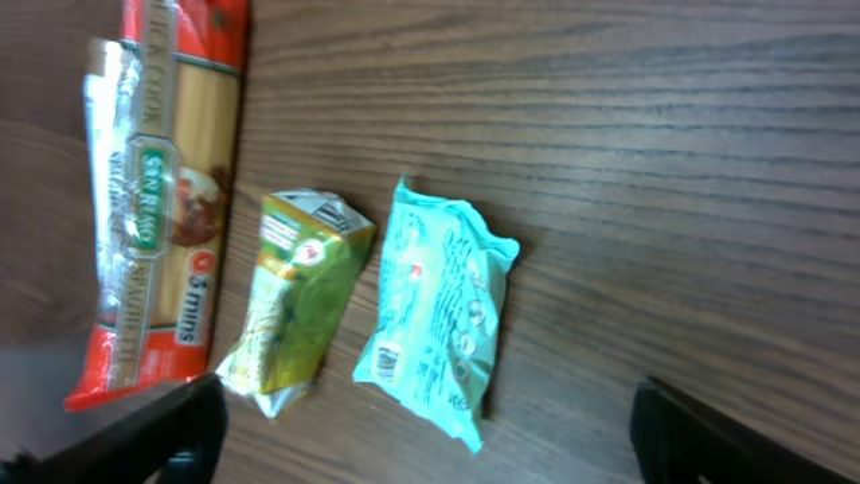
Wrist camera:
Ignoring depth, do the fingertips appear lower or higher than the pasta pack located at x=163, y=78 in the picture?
lower
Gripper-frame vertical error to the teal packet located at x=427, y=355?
down: 7.8 centimetres
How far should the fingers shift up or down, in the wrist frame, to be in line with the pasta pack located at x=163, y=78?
up: 5.1 centimetres
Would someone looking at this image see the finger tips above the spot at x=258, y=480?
yes
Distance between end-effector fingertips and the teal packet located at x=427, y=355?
13.6 centimetres
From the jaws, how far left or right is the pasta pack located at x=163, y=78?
left: 16.2 centimetres
